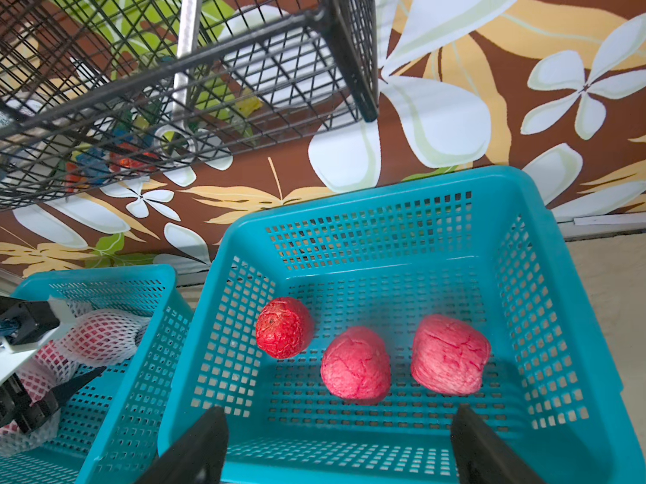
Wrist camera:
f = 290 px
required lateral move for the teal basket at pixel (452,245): Right
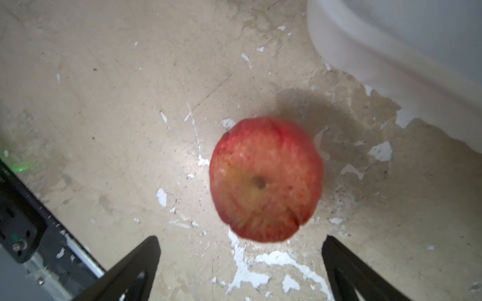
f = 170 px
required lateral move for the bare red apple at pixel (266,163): Right
